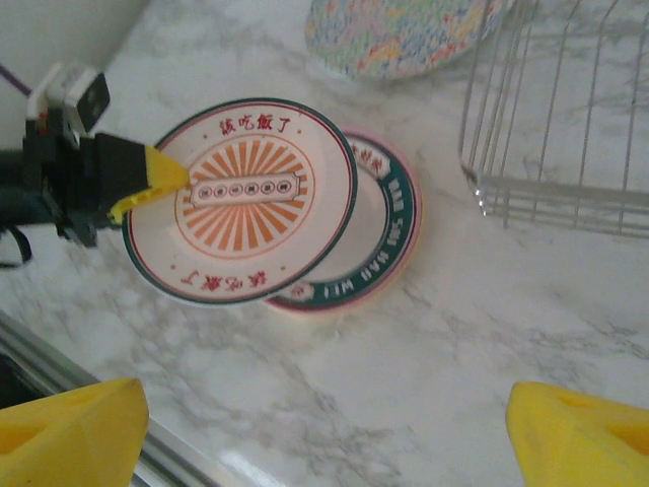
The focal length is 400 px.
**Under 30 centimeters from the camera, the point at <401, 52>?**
no

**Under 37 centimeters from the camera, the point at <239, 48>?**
no

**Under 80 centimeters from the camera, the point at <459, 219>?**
yes

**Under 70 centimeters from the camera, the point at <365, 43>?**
yes

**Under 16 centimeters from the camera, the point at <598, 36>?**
no

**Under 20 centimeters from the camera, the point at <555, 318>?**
no

